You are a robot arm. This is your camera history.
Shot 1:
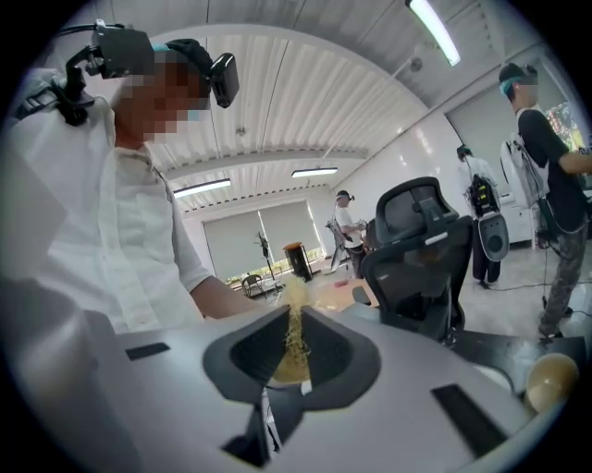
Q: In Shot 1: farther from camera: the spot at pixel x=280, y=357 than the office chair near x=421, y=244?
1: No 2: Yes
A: 1: No
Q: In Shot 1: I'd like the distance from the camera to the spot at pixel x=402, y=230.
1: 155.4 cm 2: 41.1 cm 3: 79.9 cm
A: 2: 41.1 cm
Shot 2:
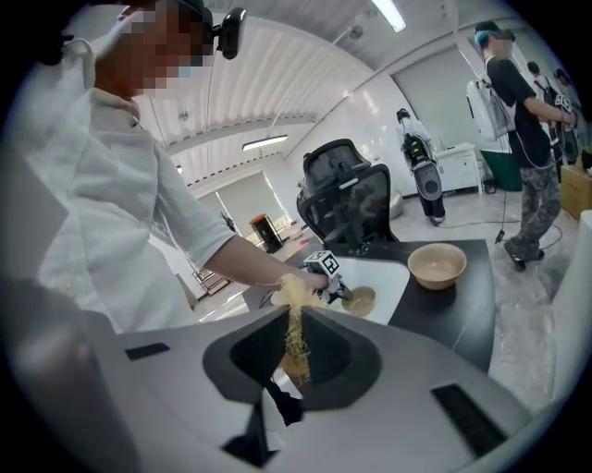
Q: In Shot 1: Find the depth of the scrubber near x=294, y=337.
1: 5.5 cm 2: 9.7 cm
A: 2: 9.7 cm
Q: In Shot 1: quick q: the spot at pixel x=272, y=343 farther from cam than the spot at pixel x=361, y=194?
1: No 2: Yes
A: 1: No
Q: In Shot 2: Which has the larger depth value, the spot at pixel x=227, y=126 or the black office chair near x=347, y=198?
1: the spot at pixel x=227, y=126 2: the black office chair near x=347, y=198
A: 1: the spot at pixel x=227, y=126
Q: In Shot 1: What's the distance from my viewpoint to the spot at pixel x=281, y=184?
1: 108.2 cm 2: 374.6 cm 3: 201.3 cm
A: 2: 374.6 cm
